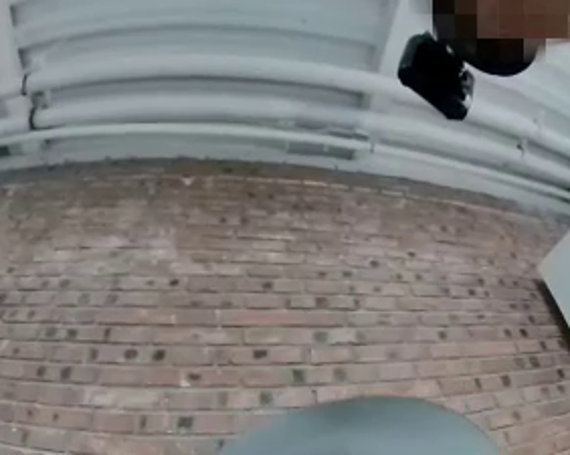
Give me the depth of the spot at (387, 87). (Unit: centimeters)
126.6

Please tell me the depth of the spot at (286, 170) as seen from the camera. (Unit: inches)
58.5

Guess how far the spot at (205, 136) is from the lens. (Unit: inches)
58.3

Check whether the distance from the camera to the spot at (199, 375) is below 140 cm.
yes

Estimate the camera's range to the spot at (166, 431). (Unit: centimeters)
60.3

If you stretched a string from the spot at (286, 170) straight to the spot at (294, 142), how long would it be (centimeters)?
15.2

